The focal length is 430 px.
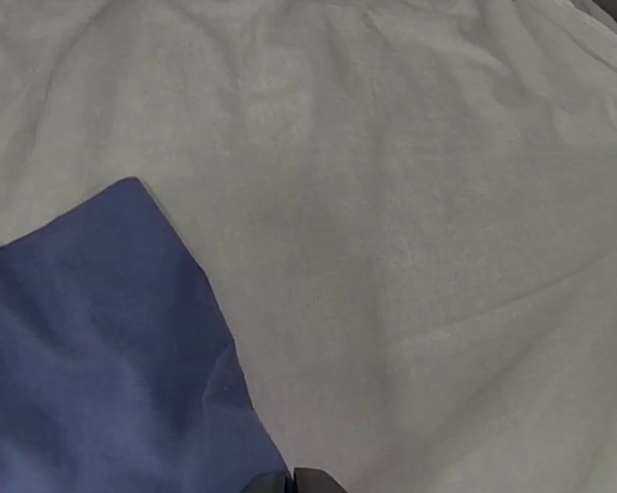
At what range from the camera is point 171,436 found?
0.481ft

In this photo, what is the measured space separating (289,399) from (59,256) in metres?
0.121

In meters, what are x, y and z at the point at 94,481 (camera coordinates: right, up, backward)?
(-0.083, -0.090, -0.137)

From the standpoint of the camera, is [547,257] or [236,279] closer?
[236,279]

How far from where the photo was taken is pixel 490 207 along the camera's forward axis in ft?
0.733

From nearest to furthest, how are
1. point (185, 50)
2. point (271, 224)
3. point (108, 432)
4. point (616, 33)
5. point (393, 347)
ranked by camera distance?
point (108, 432) < point (393, 347) < point (271, 224) < point (185, 50) < point (616, 33)

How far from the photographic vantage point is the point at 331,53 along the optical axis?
27.4 cm

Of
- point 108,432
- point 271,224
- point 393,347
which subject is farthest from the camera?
point 271,224

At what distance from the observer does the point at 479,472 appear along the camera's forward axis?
156 millimetres

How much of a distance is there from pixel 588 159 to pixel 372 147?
0.159 m

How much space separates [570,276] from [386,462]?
5.54 inches

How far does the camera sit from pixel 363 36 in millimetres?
289

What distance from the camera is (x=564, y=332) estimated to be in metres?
0.191

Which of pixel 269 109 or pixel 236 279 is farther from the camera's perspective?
pixel 269 109

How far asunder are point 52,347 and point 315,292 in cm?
11.6

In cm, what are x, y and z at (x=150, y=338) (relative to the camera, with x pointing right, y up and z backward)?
(-6.4, -3.7, -16.4)

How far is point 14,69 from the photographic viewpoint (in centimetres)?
24.6

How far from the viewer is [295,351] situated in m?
0.175

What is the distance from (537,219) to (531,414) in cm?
11.0

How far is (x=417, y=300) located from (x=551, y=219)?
104mm

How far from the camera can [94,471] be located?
0.139m

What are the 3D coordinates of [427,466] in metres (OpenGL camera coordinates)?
(0.049, -0.088, -0.155)

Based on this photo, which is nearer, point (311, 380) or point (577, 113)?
point (311, 380)
